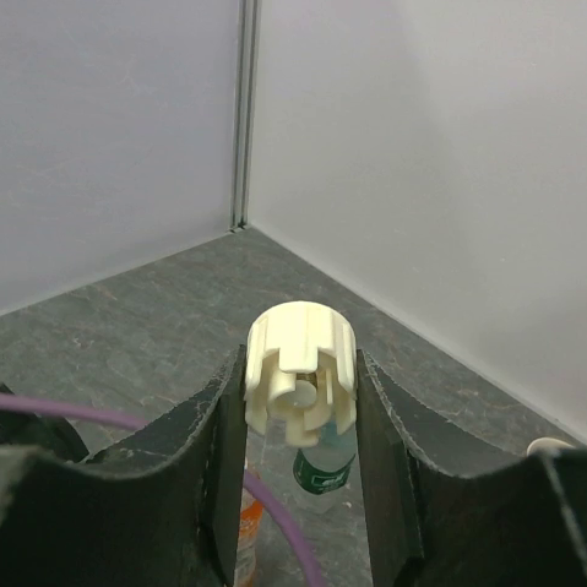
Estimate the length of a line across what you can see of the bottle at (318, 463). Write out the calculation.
Actual span ≈ 6.1 cm
Edge pixels: (295, 456), (348, 473)
Apparent span = sqrt((348 - 295)^2 + (473 - 456)^2) = 56 px
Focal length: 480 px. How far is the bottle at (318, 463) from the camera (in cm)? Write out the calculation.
Distance = focal length * actual span / apparent span = 480 * 6.1 / 56 = 52.3 cm
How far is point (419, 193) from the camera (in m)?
0.812
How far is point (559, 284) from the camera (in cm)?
70.3
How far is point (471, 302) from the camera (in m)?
0.816
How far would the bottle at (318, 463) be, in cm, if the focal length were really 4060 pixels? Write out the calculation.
Distance = focal length * actual span / apparent span = 4060 * 6.1 / 56 = 442.2 cm
